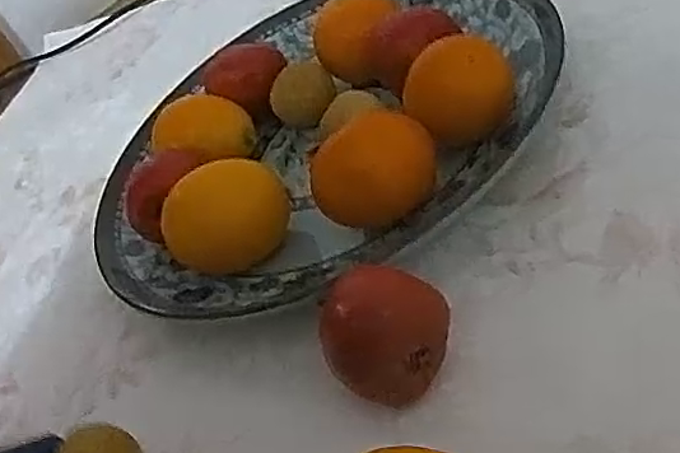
(1) Imagine the robot picked up the red apple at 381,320 and placed it at the blue patterned plate at 493,4. Would it have moved the object closer to the camera or farther from the camera?
Solution: farther
(2) The blue patterned plate at 493,4 stays put; if you carried the red apple there, would you move it right or left across the image?
Solution: right
(3) Does the red apple measure less than 1 cm in width?
Solution: nope
(4) quick one: in the image, would the red apple go down or up to get to the blue patterned plate at 493,4?
Solution: up
